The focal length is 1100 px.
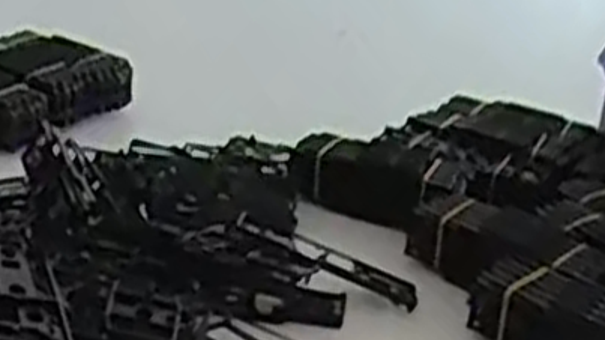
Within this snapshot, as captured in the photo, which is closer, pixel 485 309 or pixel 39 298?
pixel 39 298

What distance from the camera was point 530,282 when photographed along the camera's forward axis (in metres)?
0.661

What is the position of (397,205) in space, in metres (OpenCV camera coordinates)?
(0.065, 0.024, 0.766)

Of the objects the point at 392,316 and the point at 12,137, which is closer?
the point at 392,316

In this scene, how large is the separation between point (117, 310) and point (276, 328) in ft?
0.386

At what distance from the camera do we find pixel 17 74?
34.71 inches

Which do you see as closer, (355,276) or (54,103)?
(355,276)

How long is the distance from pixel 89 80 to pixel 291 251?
0.961 ft

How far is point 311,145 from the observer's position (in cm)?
80.9

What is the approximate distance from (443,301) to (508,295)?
60mm

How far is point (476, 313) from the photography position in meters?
0.675

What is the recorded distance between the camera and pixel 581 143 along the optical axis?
86.1cm

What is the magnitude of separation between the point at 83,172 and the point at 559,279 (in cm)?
31.8

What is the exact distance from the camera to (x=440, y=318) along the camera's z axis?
69.3 centimetres

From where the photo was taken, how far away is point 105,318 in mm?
568

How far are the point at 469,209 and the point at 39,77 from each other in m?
0.366

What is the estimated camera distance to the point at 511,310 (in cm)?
66.1

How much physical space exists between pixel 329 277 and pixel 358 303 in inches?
0.93

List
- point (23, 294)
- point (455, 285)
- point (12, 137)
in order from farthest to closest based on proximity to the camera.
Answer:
point (12, 137), point (455, 285), point (23, 294)

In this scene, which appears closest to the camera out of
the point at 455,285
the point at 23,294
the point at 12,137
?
the point at 23,294

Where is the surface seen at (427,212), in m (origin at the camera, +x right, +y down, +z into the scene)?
(0.084, 0.029, 0.746)

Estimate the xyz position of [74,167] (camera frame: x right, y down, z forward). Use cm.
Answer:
(-15.4, -0.2, 74.7)

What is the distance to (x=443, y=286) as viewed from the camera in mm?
724
